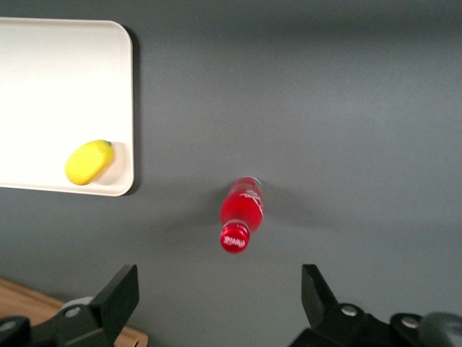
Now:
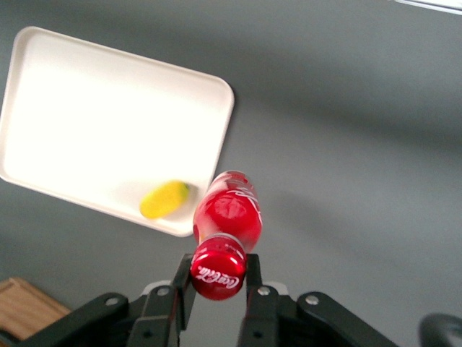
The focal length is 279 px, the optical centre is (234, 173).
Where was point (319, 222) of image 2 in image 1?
[252, 151]
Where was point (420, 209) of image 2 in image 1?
[356, 113]
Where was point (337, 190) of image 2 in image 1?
[263, 113]
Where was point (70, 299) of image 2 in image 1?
[34, 282]
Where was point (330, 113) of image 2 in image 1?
[235, 31]
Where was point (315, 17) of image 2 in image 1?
out of view
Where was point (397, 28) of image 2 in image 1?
out of view
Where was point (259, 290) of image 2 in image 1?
on the gripper
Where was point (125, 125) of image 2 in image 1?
[34, 96]
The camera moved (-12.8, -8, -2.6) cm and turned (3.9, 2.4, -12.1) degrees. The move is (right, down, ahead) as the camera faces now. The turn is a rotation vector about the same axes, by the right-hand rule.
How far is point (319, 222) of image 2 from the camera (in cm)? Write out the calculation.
Same point in image 1: (252, 151)
Lens distortion: small
With the camera's turn undone = (252, 151) rotated by (-3.9, -2.4, 12.1) degrees = (243, 173)
Disparity in x = 243 - 319 = -76 px
Pixels from centre = 243 - 234 = 9 px
Depth = (focal length × move right - pixels from centre × move ahead) / disparity = (279 × (-12.8) - 9 × (-2.6)) / (-76) = (-3571.2 - (-23.4)) / (-76) = -3547.8 / (-76) = 46.7 cm
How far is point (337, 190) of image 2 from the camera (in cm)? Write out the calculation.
Same point in image 1: (263, 113)
Lens distortion: small
With the camera's turn undone = (263, 113) rotated by (-3.9, -2.4, 12.1) degrees = (261, 139)
Disparity in x = 261 - 337 = -76 px
Pixels from centre = 261 - 234 = 27 px
Depth = (focal length × move right - pixels from centre × move ahead) / disparity = (279 × (-12.8) - 27 × (-2.6)) / (-76) = (-3571.2 - (-70.2)) / (-76) = -3501 / (-76) = 46.1 cm
